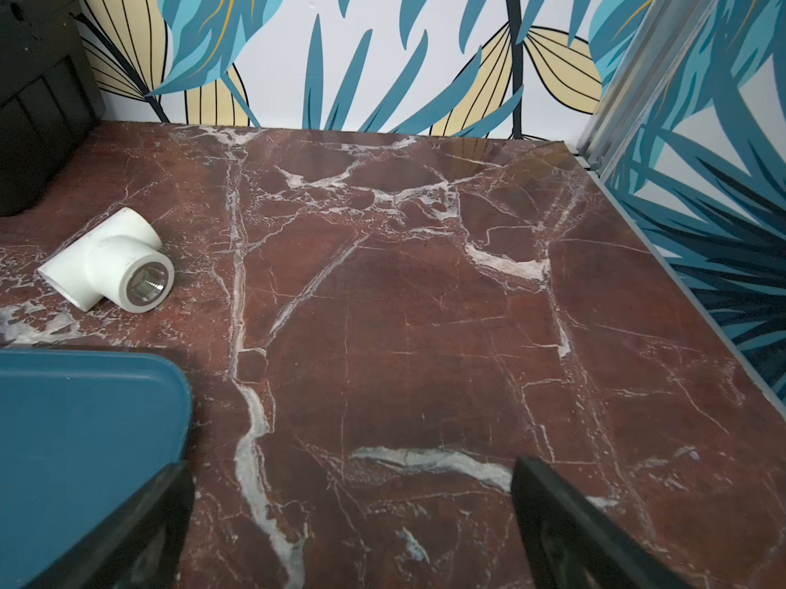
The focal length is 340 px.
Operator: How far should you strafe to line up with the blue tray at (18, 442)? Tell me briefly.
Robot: Just about 6.3 inches left.
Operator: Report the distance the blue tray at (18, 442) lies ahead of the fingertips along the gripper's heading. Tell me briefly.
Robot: Around 2.0 inches to go.
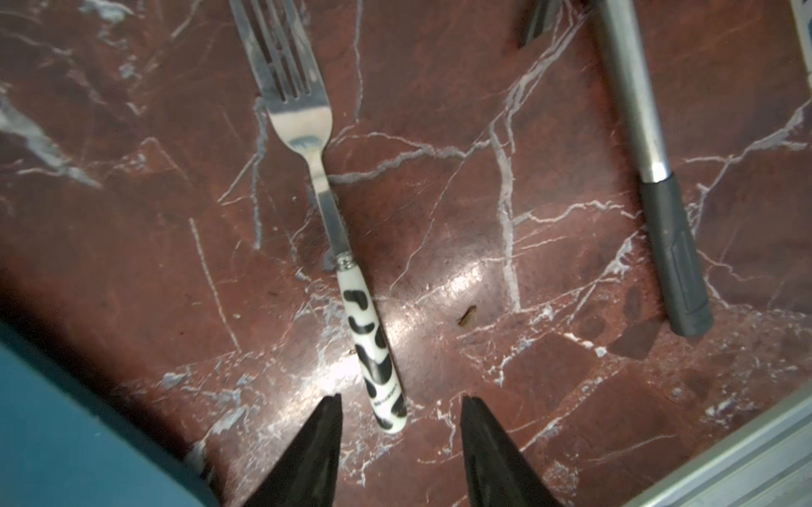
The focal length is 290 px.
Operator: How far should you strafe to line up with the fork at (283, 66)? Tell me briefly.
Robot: Just about 1.8 inches left.
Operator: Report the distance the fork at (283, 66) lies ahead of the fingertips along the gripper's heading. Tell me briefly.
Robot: Around 2.4 inches to go.
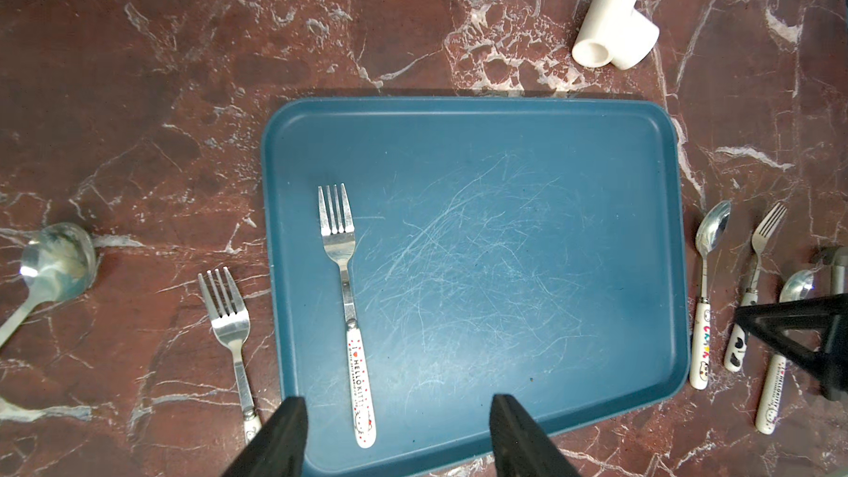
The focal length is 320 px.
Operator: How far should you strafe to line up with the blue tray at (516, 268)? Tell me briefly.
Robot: Just about 4.0 inches right.
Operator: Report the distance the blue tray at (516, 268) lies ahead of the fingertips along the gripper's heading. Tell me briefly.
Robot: Around 6.5 inches to go.
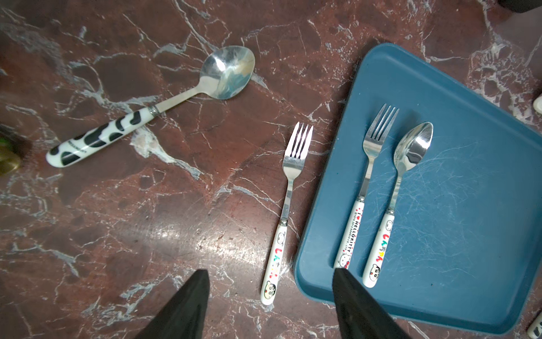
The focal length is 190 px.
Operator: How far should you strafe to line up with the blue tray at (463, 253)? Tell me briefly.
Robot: Just about 10.3 inches right.
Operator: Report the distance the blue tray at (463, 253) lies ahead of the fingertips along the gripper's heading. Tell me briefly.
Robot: Around 4.6 inches to go.
